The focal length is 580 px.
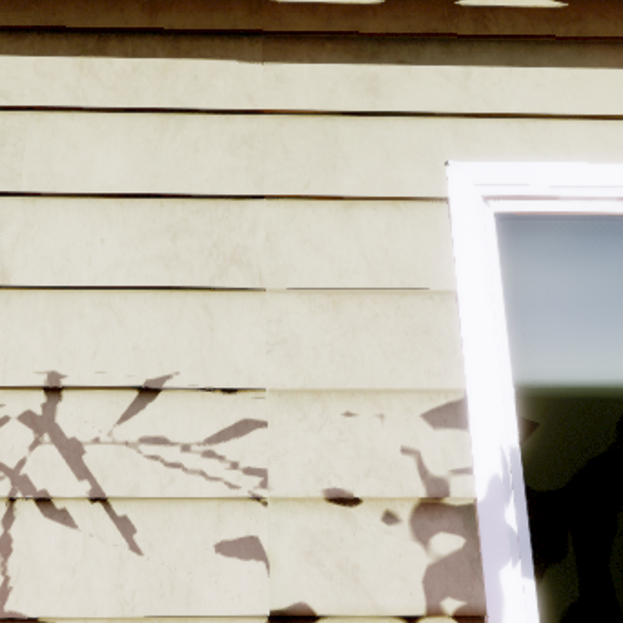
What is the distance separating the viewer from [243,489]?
56.8 inches

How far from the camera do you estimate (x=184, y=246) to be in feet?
4.88

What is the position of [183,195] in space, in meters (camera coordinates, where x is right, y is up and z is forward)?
(-0.35, 0.31, 1.51)

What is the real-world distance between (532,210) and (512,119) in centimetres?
27

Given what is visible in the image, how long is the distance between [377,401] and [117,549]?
2.33 feet

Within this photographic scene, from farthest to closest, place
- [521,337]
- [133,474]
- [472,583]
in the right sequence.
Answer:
[521,337] > [472,583] > [133,474]

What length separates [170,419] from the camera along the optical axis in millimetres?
1440

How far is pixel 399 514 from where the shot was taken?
4.96 feet

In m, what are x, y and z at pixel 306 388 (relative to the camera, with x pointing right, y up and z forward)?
(-0.02, -0.18, 1.51)

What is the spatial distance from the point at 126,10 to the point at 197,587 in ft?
4.99

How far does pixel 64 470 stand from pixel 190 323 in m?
0.46

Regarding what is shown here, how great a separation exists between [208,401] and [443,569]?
2.18 ft

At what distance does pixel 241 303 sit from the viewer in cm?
150

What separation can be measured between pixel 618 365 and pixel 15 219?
5.37 ft

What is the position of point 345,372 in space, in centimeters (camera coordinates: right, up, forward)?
(7, -14, 152)

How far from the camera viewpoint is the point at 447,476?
153 centimetres

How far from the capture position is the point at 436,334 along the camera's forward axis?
1.57m

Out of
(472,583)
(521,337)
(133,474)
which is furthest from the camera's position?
(521,337)

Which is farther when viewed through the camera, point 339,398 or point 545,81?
point 545,81

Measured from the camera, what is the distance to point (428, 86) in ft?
5.42

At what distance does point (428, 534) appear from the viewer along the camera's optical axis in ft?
4.97

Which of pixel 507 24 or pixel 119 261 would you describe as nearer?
pixel 119 261

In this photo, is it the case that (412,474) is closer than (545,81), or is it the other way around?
(412,474)
